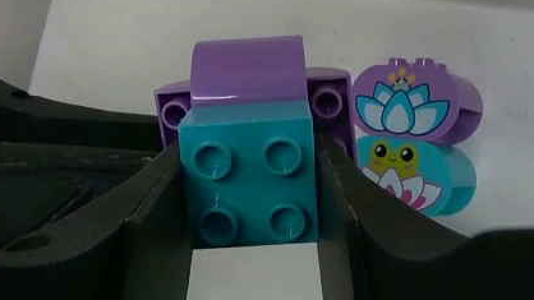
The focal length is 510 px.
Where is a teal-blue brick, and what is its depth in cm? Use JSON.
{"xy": [248, 155], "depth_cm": 11.8}
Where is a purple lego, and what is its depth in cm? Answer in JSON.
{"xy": [406, 100], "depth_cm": 25.9}
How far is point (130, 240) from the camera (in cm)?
7.8
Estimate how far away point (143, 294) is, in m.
0.084
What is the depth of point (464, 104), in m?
0.247
